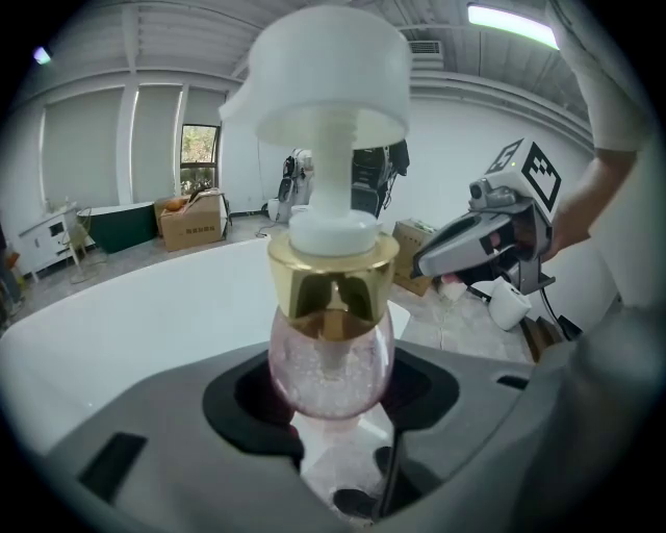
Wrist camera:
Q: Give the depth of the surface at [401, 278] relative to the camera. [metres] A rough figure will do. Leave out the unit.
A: 1.72
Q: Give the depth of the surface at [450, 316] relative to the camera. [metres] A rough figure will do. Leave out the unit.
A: 1.39
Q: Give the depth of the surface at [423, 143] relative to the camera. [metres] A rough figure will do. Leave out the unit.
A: 1.80
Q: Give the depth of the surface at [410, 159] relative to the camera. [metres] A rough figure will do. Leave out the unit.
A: 2.00
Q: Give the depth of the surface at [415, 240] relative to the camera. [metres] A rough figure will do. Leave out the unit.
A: 1.52
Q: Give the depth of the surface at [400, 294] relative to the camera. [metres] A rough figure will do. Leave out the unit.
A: 1.63
